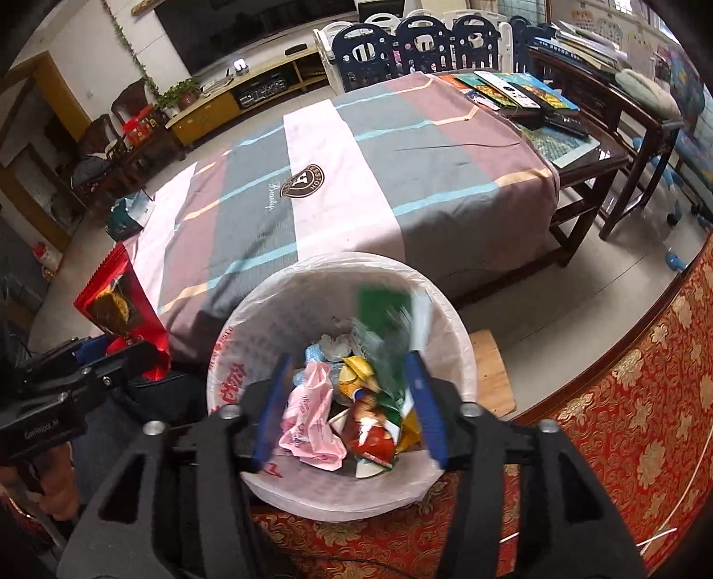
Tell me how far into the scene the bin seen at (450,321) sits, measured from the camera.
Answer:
~24.2 centimeters
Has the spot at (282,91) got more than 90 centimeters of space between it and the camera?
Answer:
yes
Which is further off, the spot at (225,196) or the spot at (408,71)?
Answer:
the spot at (408,71)
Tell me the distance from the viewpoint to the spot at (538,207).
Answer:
~33.3 centimeters
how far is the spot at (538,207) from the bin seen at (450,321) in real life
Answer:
~26.0 centimeters
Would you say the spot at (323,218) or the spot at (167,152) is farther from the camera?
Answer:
the spot at (167,152)
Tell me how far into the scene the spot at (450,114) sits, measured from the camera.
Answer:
~43.3 centimeters
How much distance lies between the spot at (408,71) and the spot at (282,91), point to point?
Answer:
~119.2 centimeters
